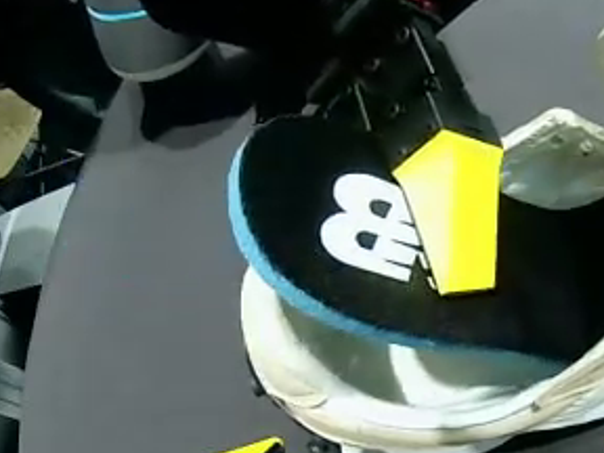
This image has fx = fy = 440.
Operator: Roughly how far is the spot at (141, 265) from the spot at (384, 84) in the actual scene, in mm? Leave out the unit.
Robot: 237
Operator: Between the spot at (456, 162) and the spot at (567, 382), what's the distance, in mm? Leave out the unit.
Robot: 66
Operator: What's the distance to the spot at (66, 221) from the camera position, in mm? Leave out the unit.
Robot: 377
